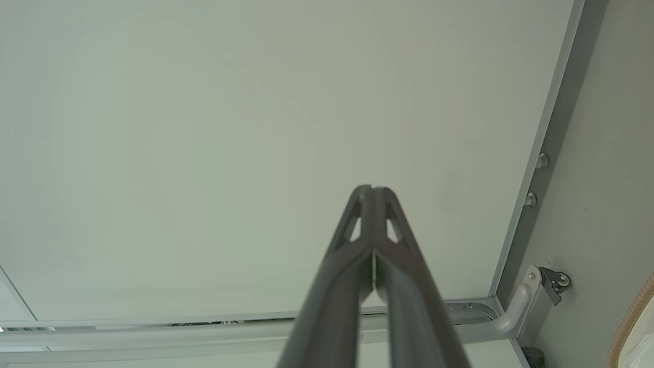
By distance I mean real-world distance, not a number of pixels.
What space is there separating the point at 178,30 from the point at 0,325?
2.806 feet

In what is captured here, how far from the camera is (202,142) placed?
0.671m

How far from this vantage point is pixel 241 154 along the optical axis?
2.253ft

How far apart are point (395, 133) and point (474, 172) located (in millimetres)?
195

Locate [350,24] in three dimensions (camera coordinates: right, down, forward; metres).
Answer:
(0.039, -0.264, 0.566)

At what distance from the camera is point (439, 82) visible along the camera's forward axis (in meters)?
0.612

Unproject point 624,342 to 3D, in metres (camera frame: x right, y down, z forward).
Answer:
(0.358, 0.193, 0.389)

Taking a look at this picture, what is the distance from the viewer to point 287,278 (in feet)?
2.822

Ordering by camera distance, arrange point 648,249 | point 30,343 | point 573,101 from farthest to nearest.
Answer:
point 30,343 → point 573,101 → point 648,249

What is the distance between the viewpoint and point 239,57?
59.4 centimetres

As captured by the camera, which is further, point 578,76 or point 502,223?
point 502,223

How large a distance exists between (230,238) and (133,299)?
0.314 metres

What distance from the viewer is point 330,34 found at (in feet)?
1.887

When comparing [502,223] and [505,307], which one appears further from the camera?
[505,307]

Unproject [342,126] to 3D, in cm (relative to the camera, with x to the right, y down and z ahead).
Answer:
(2.9, -10.9, 66.0)

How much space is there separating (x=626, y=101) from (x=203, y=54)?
706 mm

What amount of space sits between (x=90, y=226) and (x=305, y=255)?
0.449 meters

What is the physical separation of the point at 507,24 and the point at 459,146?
237 millimetres

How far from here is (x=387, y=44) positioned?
0.581 metres

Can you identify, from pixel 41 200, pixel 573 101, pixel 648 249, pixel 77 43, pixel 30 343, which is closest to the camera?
pixel 648 249

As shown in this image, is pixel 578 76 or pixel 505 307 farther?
pixel 505 307

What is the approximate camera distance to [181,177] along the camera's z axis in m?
0.707

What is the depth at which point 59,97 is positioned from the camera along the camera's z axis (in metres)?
0.621
